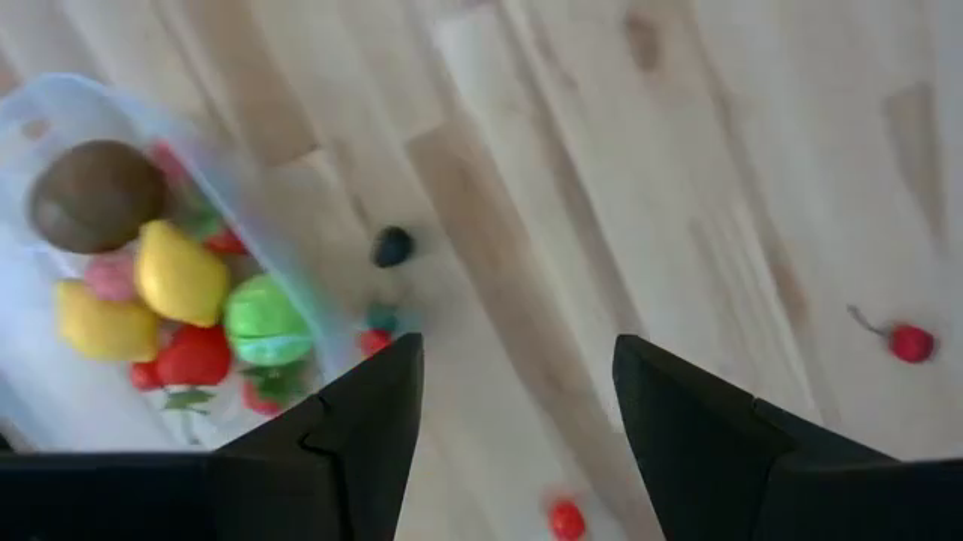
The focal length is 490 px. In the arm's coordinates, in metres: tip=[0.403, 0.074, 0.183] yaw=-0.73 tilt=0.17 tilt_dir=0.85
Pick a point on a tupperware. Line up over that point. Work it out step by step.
Tupperware: at (91, 98)
Going straight down, the gripper lands at: (503, 250)
Error right in the picture ≈ -0.236 m
Error up in the picture ≈ 0.090 m
Picture right, in the arm's axes = (cos(yaw), sin(yaw)) = (cos(-0.73), sin(-0.73)) = (0.745, -0.667)
Picture up, in the arm's axes = (-sin(yaw), cos(yaw)) = (0.667, 0.745)
Move = error right * picture right + error up * picture up = -0.236 * (0.745, -0.667) + 0.090 * (0.667, 0.745) = (-0.116, 0.224) m
Goal = tip + move = (0.403, 0.074) + (-0.116, 0.224) = (0.287, 0.298) m
Distance to move = sqrt((-0.116)^2 + 0.224^2) = 0.252 m
Lined up already (within 0.02 m)? 0.252 >= 0.02, so no
